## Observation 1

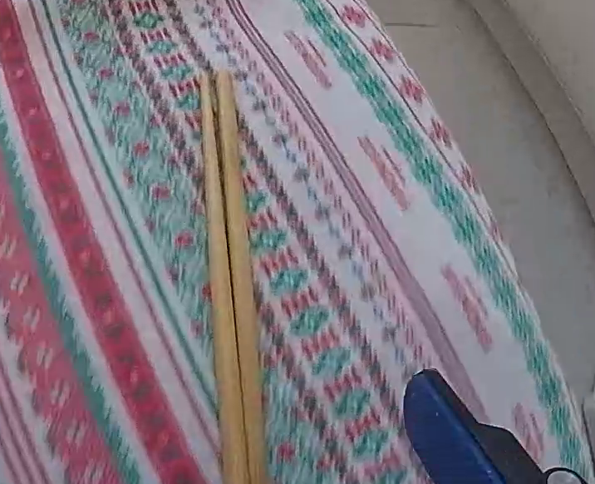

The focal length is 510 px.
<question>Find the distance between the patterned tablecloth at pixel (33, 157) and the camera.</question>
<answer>186 millimetres</answer>
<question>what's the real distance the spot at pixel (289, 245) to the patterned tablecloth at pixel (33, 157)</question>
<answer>111 millimetres</answer>
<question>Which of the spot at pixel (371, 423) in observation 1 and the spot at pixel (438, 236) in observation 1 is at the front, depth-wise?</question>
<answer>the spot at pixel (371, 423) in observation 1</answer>
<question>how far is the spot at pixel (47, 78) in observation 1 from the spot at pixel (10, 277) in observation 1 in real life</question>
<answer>95 millimetres</answer>
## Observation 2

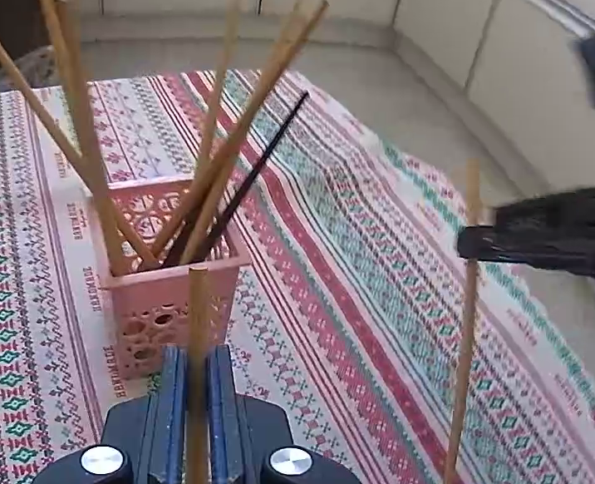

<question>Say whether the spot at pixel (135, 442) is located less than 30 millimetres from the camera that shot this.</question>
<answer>no</answer>
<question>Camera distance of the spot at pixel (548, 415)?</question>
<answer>350 millimetres</answer>
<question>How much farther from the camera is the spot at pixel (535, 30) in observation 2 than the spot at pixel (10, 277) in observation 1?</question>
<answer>738 millimetres</answer>
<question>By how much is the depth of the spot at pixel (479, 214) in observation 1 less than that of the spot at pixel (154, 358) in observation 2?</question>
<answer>57 millimetres</answer>
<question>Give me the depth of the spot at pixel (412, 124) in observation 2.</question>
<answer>1179 millimetres</answer>
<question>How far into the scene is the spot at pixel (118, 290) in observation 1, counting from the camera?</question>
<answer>179 millimetres</answer>
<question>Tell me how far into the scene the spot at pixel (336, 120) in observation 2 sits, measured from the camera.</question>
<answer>570 millimetres</answer>
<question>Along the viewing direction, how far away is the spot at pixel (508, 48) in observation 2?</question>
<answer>993 millimetres</answer>
